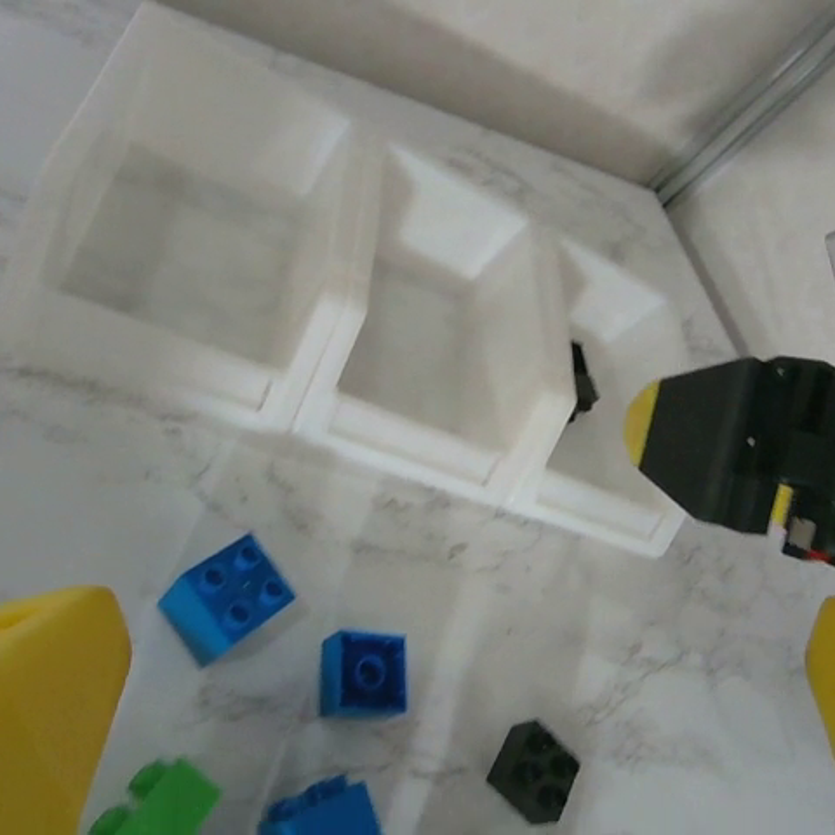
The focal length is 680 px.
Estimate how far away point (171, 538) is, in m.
0.285
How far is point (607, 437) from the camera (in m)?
0.479
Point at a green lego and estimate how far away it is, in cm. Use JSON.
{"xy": [174, 795], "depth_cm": 21.5}
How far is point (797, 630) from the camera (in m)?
0.513
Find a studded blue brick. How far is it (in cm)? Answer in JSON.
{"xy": [232, 592], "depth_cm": 24.9}
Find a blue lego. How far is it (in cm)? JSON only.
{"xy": [364, 686], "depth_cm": 27.8}
